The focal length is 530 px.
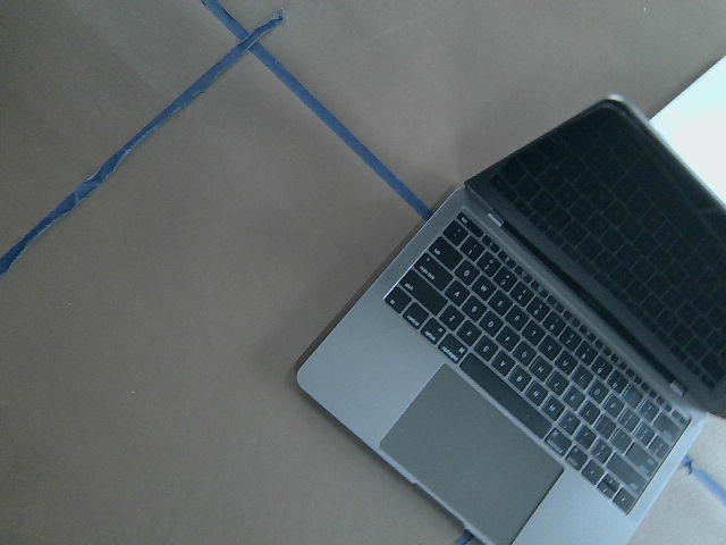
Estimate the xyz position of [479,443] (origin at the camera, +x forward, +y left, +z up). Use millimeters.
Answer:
(427, -94, -136)

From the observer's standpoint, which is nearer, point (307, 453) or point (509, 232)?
point (307, 453)

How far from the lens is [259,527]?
0.40 meters

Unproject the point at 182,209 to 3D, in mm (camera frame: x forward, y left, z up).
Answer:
(403, 138, 50)

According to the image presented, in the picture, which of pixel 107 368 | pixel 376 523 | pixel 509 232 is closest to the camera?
pixel 107 368

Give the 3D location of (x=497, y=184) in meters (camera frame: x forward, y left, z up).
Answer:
(0.408, -0.103, 0.070)

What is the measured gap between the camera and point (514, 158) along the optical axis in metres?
0.35

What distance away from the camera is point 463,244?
0.44 m

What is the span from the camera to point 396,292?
42.4 centimetres

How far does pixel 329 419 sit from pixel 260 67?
28.5 centimetres

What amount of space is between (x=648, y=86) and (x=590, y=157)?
269 millimetres

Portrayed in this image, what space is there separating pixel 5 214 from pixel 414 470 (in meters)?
0.36

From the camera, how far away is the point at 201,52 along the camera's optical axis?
16.37 inches

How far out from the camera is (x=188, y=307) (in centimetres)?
39.8

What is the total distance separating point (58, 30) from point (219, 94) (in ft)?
0.41

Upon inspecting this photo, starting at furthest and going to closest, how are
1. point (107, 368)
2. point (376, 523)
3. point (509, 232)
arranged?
1. point (509, 232)
2. point (376, 523)
3. point (107, 368)

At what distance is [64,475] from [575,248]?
424 mm

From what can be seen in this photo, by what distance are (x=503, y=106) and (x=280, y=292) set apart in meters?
0.25

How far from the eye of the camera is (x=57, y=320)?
0.38 metres

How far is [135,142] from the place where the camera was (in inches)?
15.77

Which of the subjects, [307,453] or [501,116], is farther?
[501,116]

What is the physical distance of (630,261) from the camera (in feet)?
1.31

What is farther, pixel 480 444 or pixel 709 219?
pixel 480 444
